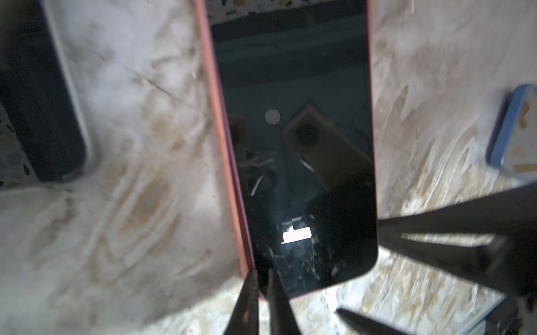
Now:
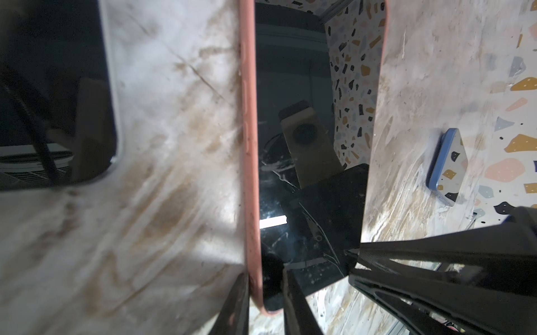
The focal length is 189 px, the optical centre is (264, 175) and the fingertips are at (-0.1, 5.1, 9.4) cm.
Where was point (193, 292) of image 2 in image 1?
[179, 273]
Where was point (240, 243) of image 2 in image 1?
[219, 231]
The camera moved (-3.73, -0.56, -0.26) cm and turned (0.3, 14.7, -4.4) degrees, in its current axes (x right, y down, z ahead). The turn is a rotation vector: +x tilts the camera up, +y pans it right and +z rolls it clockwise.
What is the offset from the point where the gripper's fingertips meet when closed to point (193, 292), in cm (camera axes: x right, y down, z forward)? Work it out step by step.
Match in image 1: (179, 273)
Lens distortion: small
Corrected for the turn = (179, 273) rotated by (-0.3, -14.7, 4.4) degrees = (102, 282)
Disparity in x = 102 - 193 = -91 px
Pixels from centre = 102 - 264 = -162 px
Depth = (focal length * move right - pixels from centre * move ahead) / disparity = (189 * (-3.73) - (-162) * (-0.26)) / (-91) = (-704.97 - 42.12) / (-91) = -747.09 / (-91) = 8.2 cm
Right of the camera ≈ -3.1 cm
Down from the camera ≈ 4.7 cm
Offset = (right, down, depth) - fingertips = (-3.1, 4.7, 8.2) - (-0.1, 5.1, 9.4) = (-3.0, -0.4, -1.2) cm
Between the fingers? maybe
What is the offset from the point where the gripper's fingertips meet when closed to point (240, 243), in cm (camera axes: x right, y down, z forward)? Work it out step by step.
Match in image 1: (219, 231)
Lens distortion: small
Corrected for the turn = (219, 231) rotated by (-0.3, -14.7, 4.4) degrees = (158, 232)
Disparity in x = 158 - 240 = -82 px
Pixels from centre = 158 - 264 = -106 px
Depth = (focal length * move right - pixels from centre * move ahead) / disparity = (189 * (-3.73) - (-106) * (-0.26)) / (-82) = (-704.97 - 27.56) / (-82) = -732.53 / (-82) = 8.9 cm
Right of the camera ≈ -1.2 cm
Down from the camera ≈ 3.0 cm
Offset = (right, down, depth) - fingertips = (-1.2, 3.0, 8.9) - (-0.1, 5.1, 9.4) = (-1.1, -2.1, -0.5) cm
Between the fingers? no
